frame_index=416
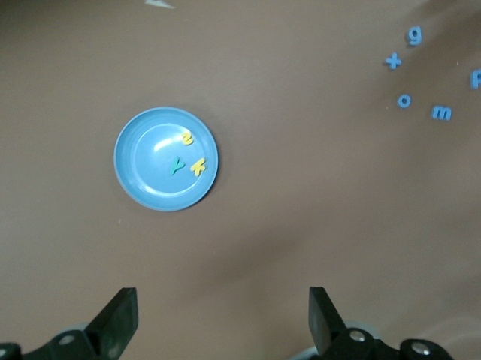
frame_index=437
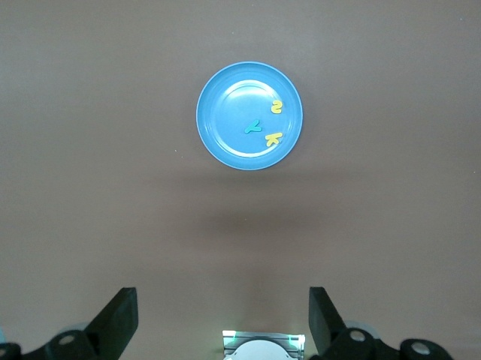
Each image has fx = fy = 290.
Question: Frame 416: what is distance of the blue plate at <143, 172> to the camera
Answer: 57.1 cm.

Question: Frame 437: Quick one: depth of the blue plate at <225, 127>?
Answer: Its depth is about 56.1 cm.

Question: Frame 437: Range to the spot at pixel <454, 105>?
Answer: Maybe 52.7 cm.

